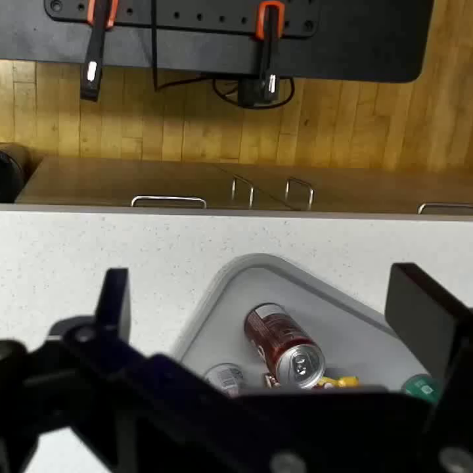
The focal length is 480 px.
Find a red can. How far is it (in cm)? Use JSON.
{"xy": [285, 345], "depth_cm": 48.9}
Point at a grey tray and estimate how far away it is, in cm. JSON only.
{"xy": [366, 353], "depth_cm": 62.8}
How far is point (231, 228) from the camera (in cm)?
55.4
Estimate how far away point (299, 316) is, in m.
0.597
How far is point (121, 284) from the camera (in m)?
0.144
